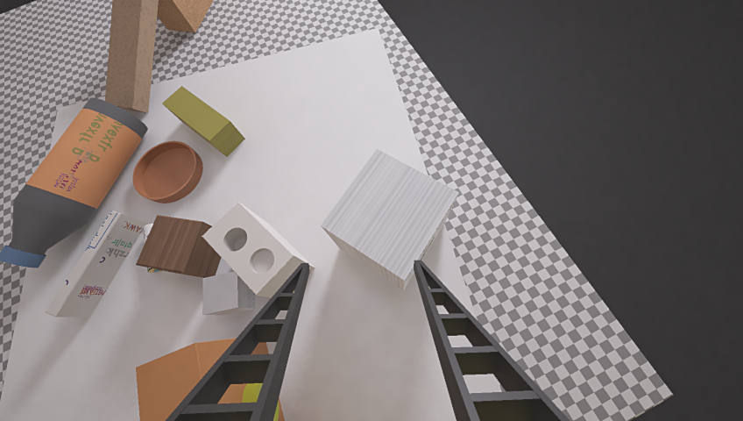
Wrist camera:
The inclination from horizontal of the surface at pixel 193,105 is 0 deg.
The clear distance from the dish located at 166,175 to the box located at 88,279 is 1 inch.
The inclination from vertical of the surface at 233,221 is 90 deg.
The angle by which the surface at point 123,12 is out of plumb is 66 deg.
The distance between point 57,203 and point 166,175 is 4 inches.
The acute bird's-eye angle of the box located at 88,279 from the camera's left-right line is 71 deg.
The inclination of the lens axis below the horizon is 69 deg.
